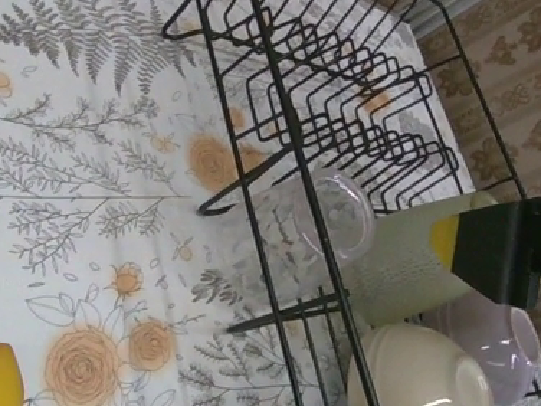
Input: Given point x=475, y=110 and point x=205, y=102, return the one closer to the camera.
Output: Point x=205, y=102 is closer.
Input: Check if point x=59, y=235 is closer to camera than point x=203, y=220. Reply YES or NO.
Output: YES
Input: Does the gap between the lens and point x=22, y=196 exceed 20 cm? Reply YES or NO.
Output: YES
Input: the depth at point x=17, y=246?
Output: Close to 28.9 cm.
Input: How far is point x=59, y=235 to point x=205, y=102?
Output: roughly 16.9 cm
